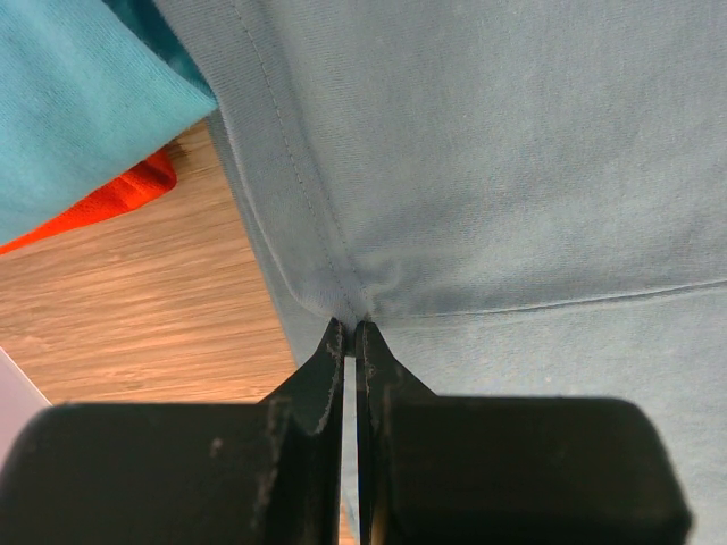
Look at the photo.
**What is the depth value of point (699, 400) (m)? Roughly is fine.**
around 0.15 m

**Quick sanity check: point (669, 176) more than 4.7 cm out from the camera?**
yes

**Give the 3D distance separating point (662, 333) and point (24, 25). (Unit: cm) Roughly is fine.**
around 18 cm

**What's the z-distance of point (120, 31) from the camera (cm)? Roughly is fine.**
around 9 cm

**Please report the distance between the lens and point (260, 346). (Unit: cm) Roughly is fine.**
around 18 cm

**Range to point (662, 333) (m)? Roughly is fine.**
around 0.14 m

